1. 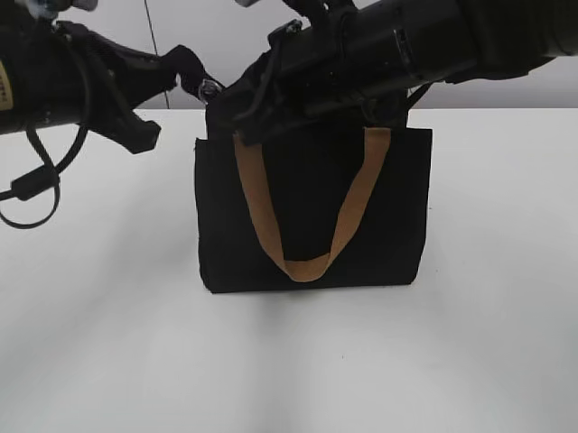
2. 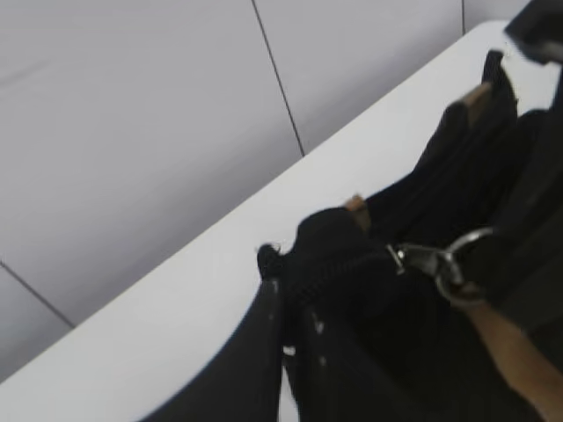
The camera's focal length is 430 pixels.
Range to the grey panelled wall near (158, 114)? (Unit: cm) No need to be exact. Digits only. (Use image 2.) 52
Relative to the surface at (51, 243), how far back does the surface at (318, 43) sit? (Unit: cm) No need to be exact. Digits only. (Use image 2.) 10
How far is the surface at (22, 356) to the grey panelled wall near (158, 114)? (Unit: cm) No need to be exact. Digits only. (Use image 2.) 35
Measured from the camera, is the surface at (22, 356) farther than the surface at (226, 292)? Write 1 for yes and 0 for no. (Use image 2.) 1
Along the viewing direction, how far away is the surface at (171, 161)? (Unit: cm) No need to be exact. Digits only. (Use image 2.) 56
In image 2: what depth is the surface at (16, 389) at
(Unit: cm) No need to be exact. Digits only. 44
